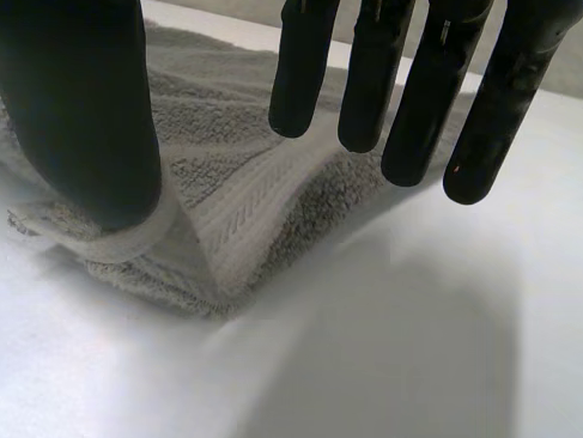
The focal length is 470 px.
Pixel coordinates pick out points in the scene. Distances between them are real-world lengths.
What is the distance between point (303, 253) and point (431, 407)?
0.07 meters

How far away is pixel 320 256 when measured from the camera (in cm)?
18.3

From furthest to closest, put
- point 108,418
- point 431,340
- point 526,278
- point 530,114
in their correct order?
point 530,114 > point 526,278 > point 431,340 > point 108,418

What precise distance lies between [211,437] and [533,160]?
0.28m

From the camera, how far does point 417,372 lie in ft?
0.47

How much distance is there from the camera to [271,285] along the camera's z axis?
16.7 cm

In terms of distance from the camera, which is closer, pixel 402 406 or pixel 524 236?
pixel 402 406

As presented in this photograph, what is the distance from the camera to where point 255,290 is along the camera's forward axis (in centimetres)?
16.3

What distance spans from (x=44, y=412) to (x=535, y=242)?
0.20 meters

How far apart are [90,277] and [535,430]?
0.14 m

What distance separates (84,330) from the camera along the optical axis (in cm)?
13.9

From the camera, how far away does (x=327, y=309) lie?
0.521ft

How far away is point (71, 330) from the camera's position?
0.454 ft

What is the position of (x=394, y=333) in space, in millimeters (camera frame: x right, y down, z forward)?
(34, 38, 155)

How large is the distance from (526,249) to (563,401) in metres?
0.09

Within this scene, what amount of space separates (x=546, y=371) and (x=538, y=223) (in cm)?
10.5

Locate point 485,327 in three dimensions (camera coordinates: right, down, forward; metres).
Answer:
(0.069, 0.038, 0.164)

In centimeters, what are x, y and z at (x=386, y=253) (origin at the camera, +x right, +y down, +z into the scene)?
(3.9, 1.4, 19.2)

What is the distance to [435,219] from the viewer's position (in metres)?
0.22

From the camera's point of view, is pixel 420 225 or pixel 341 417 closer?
pixel 341 417

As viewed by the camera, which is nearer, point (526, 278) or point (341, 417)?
point (341, 417)

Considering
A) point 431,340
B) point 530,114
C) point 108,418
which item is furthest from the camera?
point 530,114

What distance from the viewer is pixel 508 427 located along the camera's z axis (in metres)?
0.13
